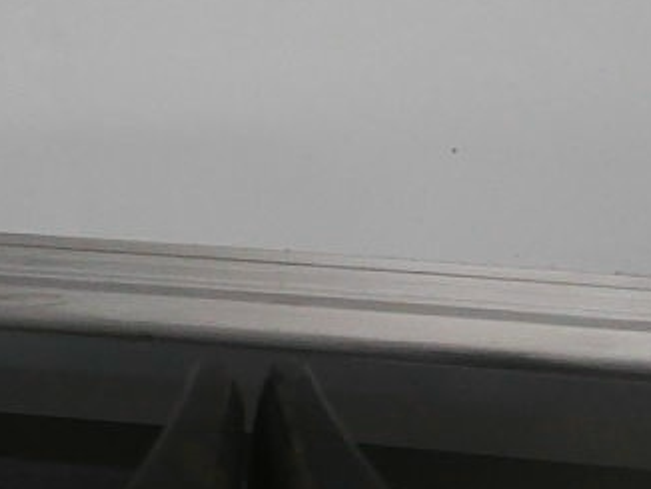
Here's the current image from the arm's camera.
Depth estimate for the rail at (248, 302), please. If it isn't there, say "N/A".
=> 19.7 cm
